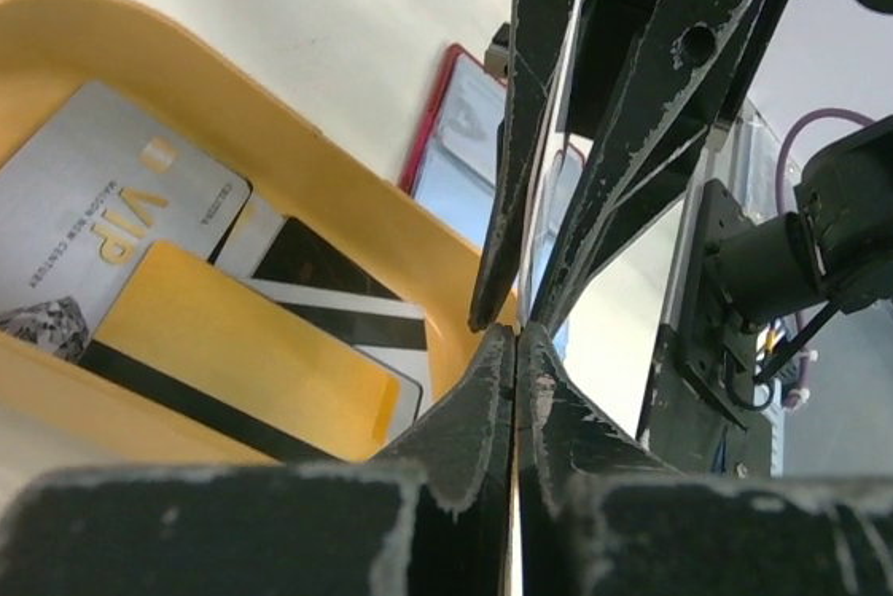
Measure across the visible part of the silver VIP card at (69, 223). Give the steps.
Actual size ≈ 4.1 cm
Edges: (8, 162), (127, 280)
Size in pixels = √((127 - 8)² + (280 - 162)²) = 168 px
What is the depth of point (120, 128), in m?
0.201
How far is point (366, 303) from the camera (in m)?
0.246
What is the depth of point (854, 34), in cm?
63.6
